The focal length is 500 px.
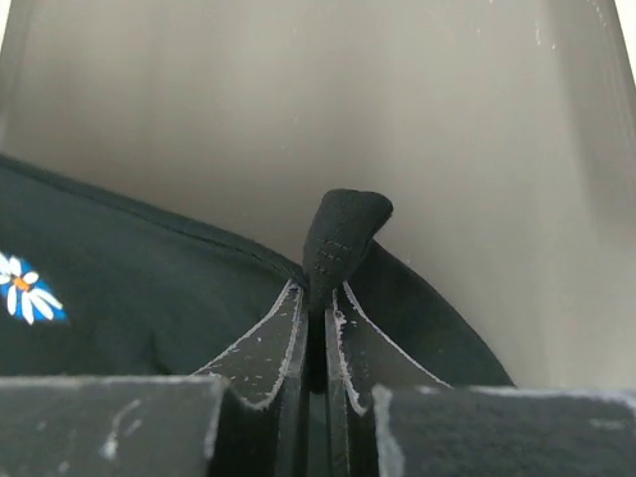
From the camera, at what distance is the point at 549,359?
37.1cm

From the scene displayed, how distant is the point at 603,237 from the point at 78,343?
0.438 metres

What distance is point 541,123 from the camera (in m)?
0.394

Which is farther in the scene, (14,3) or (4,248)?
(14,3)

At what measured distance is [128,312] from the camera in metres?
0.426

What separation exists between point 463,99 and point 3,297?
43.5 cm

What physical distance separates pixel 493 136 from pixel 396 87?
94mm

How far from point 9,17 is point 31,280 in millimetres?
337

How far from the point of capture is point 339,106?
1.454 feet

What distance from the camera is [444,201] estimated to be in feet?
1.333

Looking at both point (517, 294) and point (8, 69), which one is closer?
point (517, 294)

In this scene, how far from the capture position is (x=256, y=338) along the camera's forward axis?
0.318 ft

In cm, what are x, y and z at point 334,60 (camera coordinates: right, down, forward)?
(1.5, -16.2, 45.1)

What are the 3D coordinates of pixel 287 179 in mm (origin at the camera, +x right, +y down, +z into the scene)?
(-27, -53, 447)

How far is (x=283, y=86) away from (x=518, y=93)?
208mm

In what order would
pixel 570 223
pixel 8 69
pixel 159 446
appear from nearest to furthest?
pixel 159 446 < pixel 570 223 < pixel 8 69

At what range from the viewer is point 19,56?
557 mm

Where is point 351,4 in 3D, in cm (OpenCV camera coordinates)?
(3.1, -21.8, 45.4)

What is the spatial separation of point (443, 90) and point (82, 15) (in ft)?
1.319

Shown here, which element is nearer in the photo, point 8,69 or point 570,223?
point 570,223

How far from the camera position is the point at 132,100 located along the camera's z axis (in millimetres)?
507

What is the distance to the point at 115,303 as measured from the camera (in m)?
0.427

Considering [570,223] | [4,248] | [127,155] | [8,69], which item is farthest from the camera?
[8,69]
